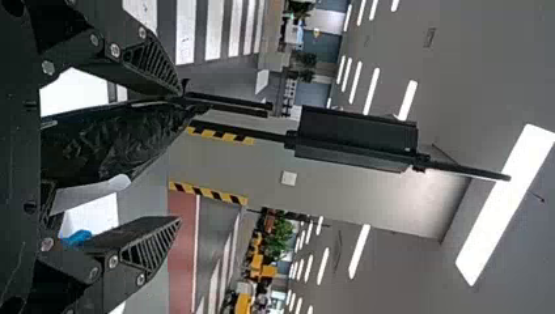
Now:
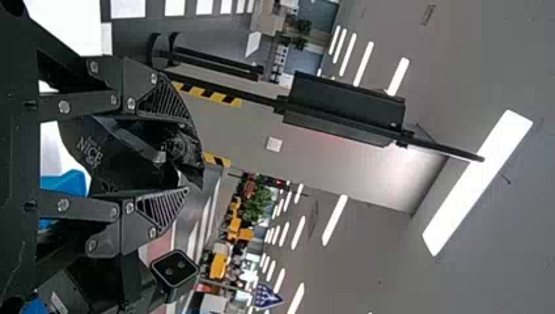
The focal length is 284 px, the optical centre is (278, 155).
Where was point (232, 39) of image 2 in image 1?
[241, 79]
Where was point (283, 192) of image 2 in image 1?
[304, 224]
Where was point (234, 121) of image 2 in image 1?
[247, 158]
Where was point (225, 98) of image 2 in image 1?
[237, 137]
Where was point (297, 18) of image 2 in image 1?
[303, 53]
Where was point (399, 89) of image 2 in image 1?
[410, 113]
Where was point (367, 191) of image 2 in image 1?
[388, 219]
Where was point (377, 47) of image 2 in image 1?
[383, 72]
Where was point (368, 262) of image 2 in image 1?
[400, 295]
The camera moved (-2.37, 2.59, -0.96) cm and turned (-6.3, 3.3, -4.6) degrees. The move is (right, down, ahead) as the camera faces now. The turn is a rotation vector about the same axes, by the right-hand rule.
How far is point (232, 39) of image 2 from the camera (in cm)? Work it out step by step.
In image 1: (241, 79)
Lens distortion: small
Corrected for the turn = (241, 79) rotated by (6.3, -3.3, 4.6) degrees = (230, 40)
Disparity in x = 230 - 232 = -2 px, too small to triangulate
Depth ≈ 471.5 cm
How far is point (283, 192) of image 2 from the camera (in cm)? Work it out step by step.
In image 1: (304, 224)
Lens distortion: small
Corrected for the turn = (304, 224) rotated by (6.3, -3.3, 4.6) degrees = (283, 193)
Disparity in y = 193 - 192 = 1 px, too small to triangulate
Depth ≈ 910.0 cm
